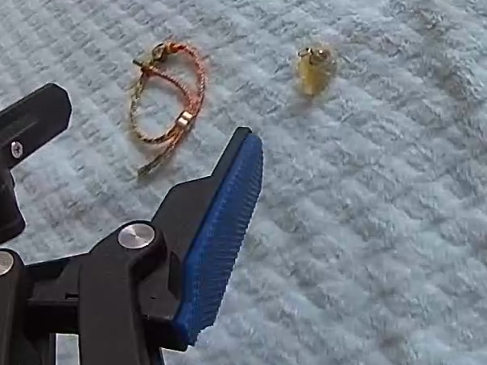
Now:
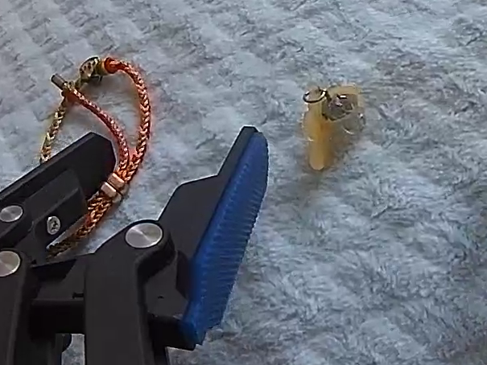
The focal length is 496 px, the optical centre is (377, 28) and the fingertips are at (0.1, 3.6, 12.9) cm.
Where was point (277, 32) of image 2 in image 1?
[280, 16]
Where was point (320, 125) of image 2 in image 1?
[309, 69]
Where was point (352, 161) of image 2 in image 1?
[330, 89]
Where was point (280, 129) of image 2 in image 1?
[287, 74]
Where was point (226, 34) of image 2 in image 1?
[249, 19]
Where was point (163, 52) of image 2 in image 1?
[208, 35]
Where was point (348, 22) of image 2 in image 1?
[323, 6]
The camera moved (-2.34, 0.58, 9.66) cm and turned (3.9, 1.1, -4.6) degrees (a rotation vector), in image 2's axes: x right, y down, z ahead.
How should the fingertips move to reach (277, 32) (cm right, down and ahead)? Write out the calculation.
Match in image 1: (280, 16)
Lens distortion: small
Corrected for the turn = (280, 16) rotated by (-3.9, -1.1, 4.6) degrees = (270, 42)
Disparity in y = 42 - 32 = 10 px
Pixels from centre = 42 - 28 = 14 px
Depth = (focal length · move down - pixels from centre · move ahead) / disparity = (496 · 0.58 - 14 · 9.66) / 10 = (287.68 - 135.24) / 10 = 152.44 / 10 = 15.2 cm
Right of the camera = (x - centre x) · depth / focal length = (277 - 377) · 15.2 / 496 = -3.1 cm
Down from the camera = (y - centre y) · depth / focal length = (32 - 28) · 15.2 / 496 = 0.1 cm
Offset = (right, down, depth) - fingertips = (-3.1, 0.1, 15.2) - (0.1, 3.6, 12.9) = (-3.2, -3.5, 2.3) cm
If I closed now, would that point be between the fingertips? no
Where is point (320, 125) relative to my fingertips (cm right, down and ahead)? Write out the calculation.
Match in image 1: (309, 69)
Lens distortion: small
Corrected for the turn = (309, 69) rotated by (-3.9, -1.1, 4.6) degrees = (294, 97)
Disparity in y = 97 - 125 = -28 px
Pixels from centre = 97 - 28 = 69 px
Depth = (focal length · move down - pixels from centre · move ahead) / disparity = (496 · 0.58 - 69 · 9.66) / (-28) = (287.68 - 666.54) / (-28) = -378.86 / (-28) = 13.5 cm
Right of the camera = (x - centre x) · depth / focal length = (320 - 377) · 13.5 / 496 = -1.6 cm
Down from the camera = (y - centre y) · depth / focal length = (125 - 28) · 13.5 / 496 = 2.6 cm
Offset = (right, down, depth) - fingertips = (-1.6, 2.6, 13.5) - (0.1, 3.6, 12.9) = (-1.7, -1.0, 0.6) cm
If I closed now, would that point be between the fingertips? maybe
